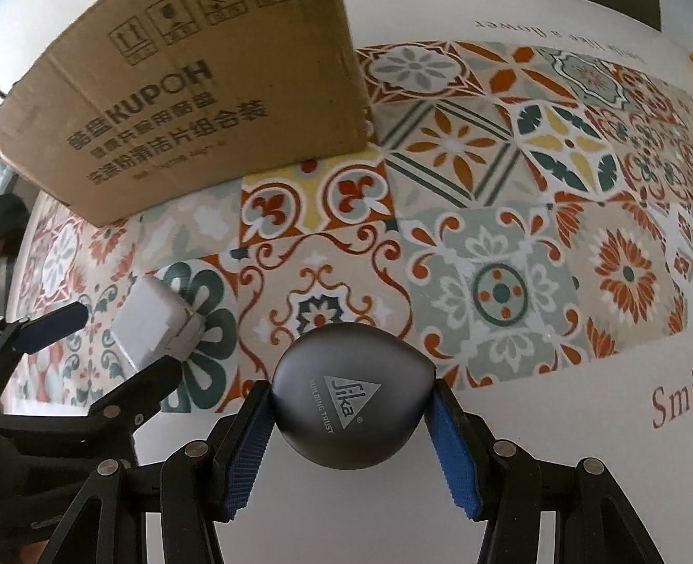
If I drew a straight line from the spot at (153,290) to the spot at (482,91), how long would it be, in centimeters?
25.9
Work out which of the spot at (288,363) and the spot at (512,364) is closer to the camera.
spot at (288,363)
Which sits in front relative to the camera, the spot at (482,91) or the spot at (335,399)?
spot at (335,399)
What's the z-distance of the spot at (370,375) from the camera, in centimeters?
10.2
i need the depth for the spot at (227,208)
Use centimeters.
19.5
